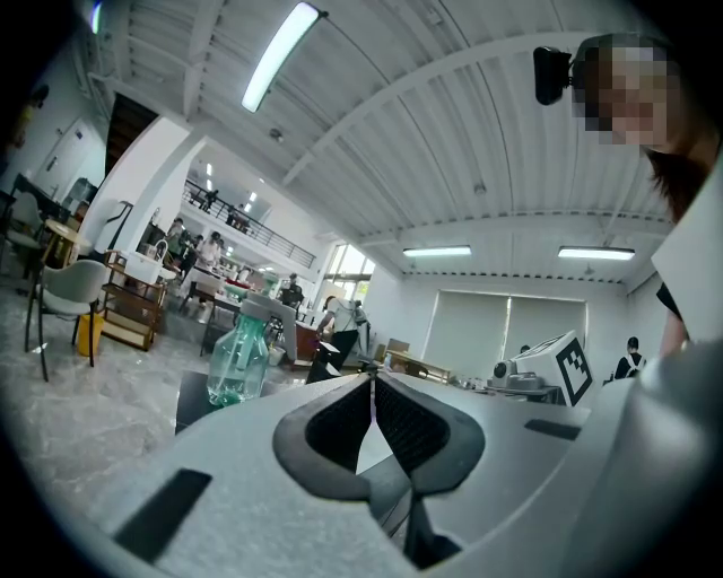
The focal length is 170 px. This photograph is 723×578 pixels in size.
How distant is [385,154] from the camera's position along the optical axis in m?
1.668

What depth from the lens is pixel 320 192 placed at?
8.766 feet

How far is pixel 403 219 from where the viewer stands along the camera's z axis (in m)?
2.728

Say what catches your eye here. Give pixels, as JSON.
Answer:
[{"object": "spray bottle", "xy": [240, 352]}]

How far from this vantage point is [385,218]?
2885 millimetres

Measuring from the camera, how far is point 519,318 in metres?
3.036

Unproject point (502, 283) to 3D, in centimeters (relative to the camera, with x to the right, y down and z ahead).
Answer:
(314.2, -11.4, 332.0)

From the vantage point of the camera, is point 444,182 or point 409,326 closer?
point 444,182

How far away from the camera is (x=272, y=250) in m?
6.062

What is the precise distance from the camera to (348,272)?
578.3 centimetres

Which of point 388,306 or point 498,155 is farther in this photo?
point 388,306

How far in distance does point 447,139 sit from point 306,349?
11.651 ft

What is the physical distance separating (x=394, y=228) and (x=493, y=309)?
9.744 feet

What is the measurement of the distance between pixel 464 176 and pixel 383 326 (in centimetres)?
428.8

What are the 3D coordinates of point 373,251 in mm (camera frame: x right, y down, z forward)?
(190, -909, 4041)

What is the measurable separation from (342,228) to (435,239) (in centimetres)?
179.9

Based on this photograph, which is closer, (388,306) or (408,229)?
(408,229)

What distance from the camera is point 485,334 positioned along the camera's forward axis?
11.279ft
